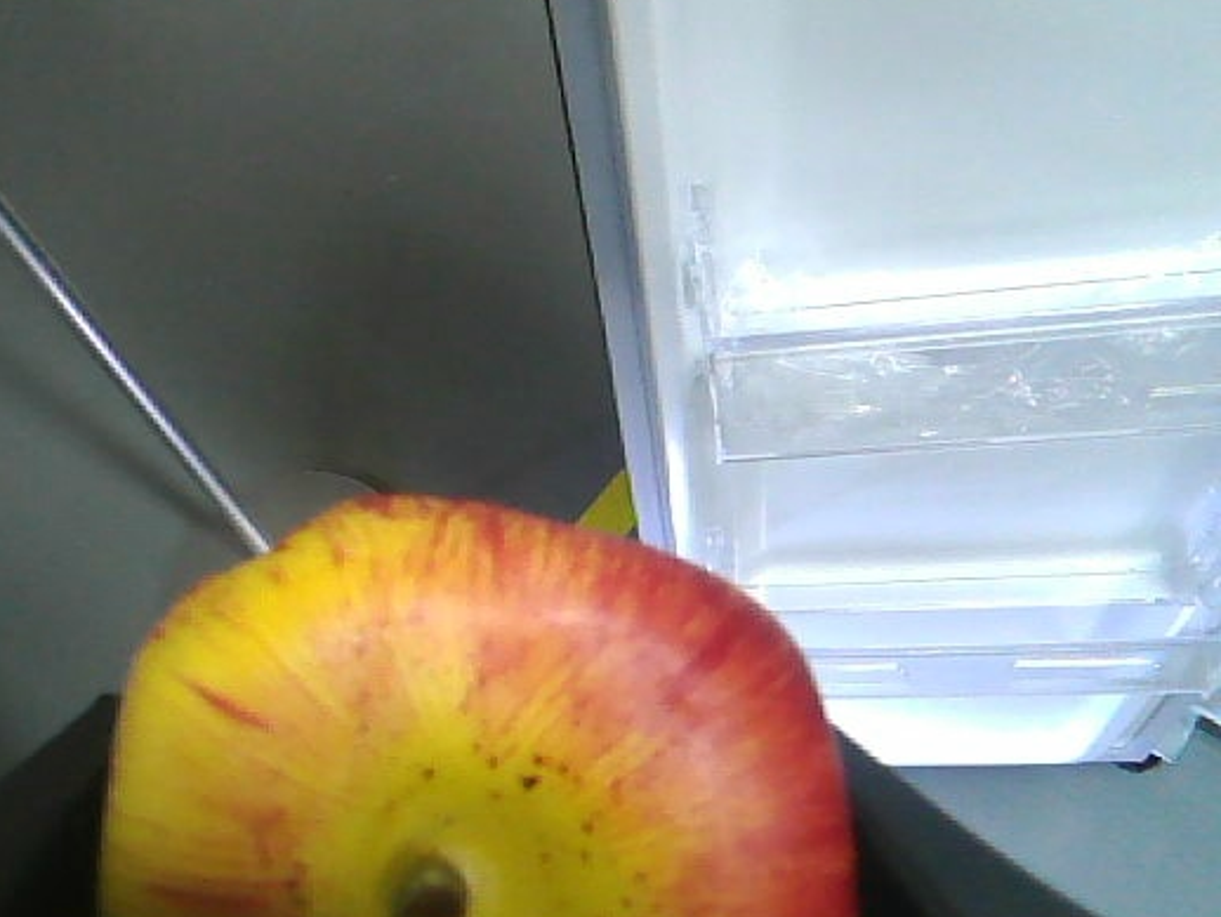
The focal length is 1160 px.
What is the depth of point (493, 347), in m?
1.436
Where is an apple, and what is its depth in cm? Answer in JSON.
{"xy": [479, 802], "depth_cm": 8.6}
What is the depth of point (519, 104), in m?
1.648
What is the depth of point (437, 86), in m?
1.720
